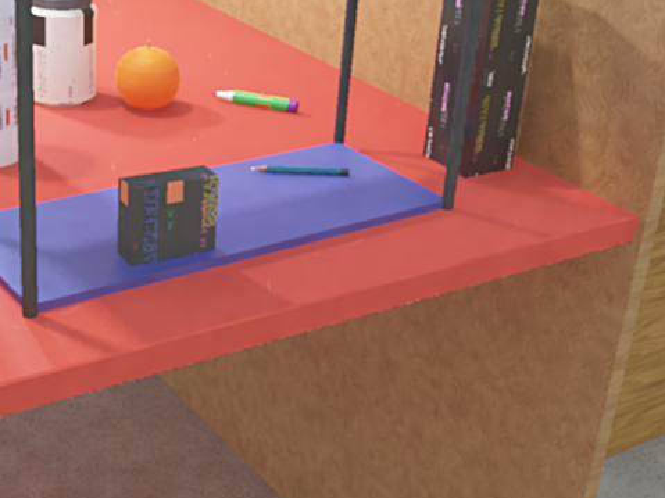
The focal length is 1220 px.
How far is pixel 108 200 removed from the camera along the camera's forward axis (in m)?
1.163

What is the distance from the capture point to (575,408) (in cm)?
139.3

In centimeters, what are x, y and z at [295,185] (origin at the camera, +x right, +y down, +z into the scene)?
(-3.8, -6.4, 123.5)

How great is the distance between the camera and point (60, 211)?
1.131 m

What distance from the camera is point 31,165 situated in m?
0.911

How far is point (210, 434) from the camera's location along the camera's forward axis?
83.06 inches

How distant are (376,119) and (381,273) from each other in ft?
1.323

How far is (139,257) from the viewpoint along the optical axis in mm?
1045

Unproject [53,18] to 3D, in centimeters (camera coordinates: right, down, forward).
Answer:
(-31.2, -25.8, 135.4)

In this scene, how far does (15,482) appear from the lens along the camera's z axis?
6.366 ft

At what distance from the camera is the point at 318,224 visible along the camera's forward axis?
115.6 centimetres

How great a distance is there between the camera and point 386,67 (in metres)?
1.545

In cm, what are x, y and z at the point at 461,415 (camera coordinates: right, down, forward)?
(16.3, 21.0, 156.0)
